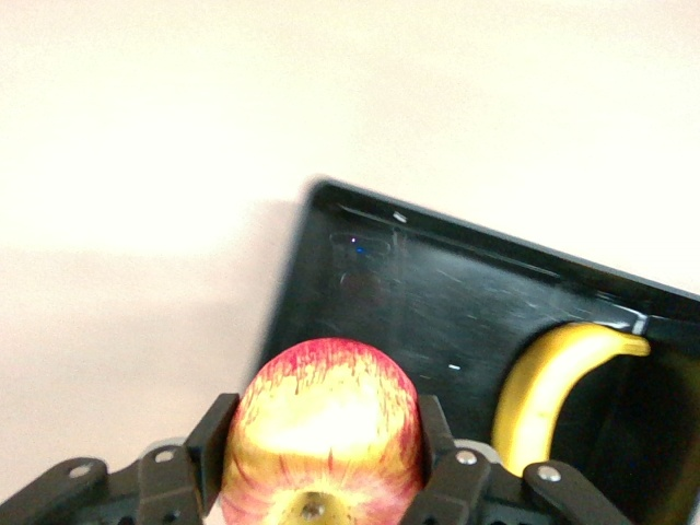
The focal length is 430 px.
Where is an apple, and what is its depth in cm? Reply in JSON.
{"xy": [323, 438], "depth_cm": 12.0}
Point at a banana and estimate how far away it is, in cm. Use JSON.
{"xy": [547, 388], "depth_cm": 33.7}
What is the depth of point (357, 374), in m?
0.14
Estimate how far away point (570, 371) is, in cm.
33.7
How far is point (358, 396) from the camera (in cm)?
13.0
